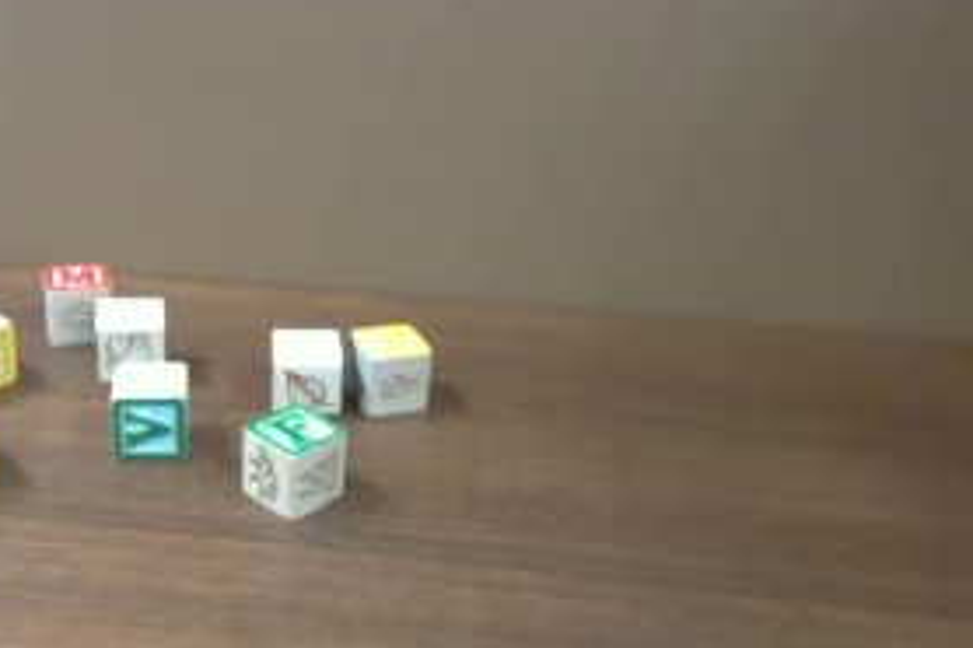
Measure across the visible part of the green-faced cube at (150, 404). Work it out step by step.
True span ≈ 3.9 cm
Opposite edges: (150, 362), (150, 457)
Span in the image = 457 - 362 = 95 px
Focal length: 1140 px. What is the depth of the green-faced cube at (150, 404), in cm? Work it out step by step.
Depth = focal length · true span / span in the image = 1140 · 3.9 / 95 = 46.8 cm
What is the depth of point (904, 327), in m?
0.650
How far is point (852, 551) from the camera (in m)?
0.448
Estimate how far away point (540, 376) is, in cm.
56.2
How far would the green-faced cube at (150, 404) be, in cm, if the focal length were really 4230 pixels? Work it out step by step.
Depth = focal length · true span / span in the image = 4230 · 3.9 / 95 = 173.7 cm
